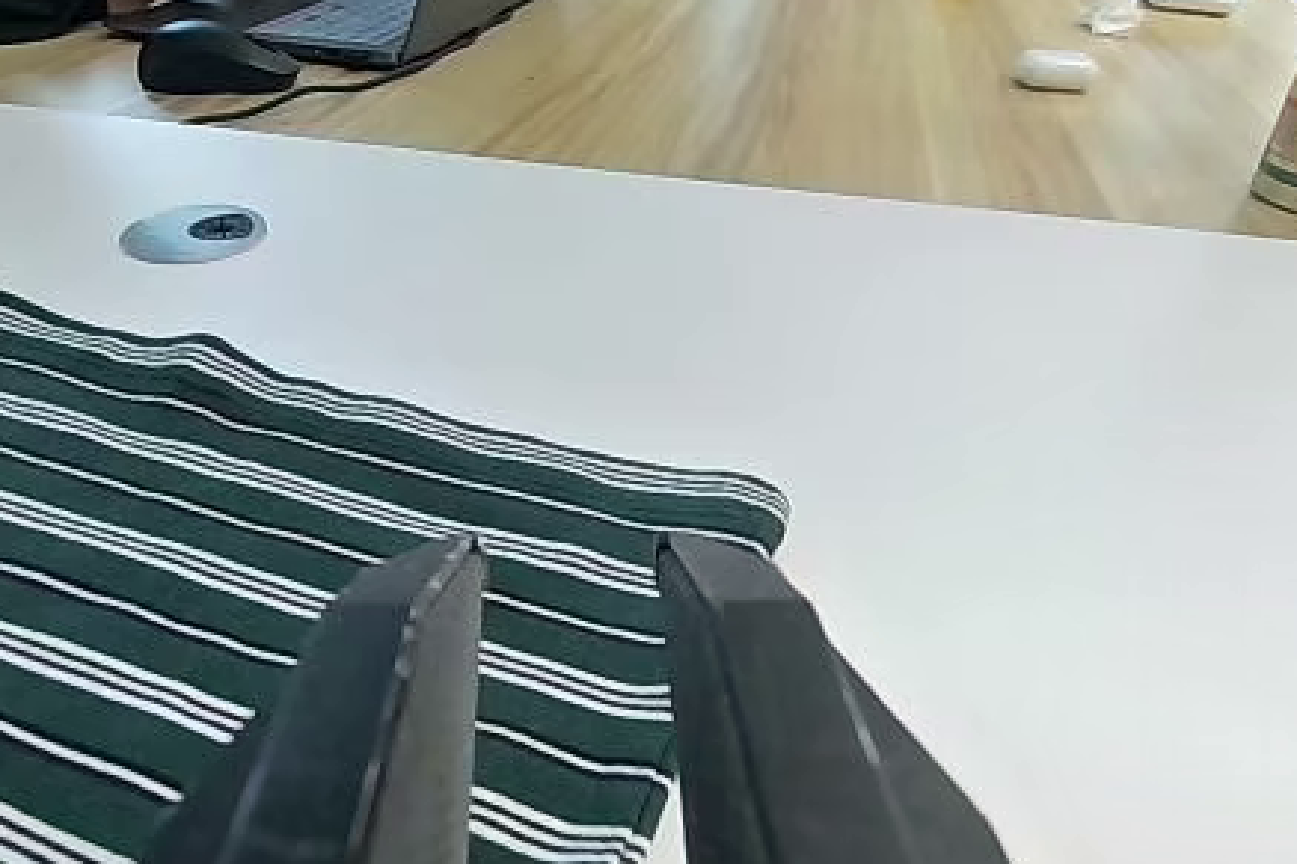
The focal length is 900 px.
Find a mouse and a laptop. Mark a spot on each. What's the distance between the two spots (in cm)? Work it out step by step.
Mouse: pixel (188, 57), depth ≈ 54.9 cm
Laptop: pixel (431, 4), depth ≈ 59.7 cm
Gap across the image ≈ 15.4 cm
Depth gap = 59.7 - 54.9 = 4.8 cm
Total distance = √(gap across the image² + depth gap²) = √(15.4² + 4.8²) = 16.1 cm
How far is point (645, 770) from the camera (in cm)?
18.7
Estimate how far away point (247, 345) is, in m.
0.32
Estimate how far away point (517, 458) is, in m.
0.27
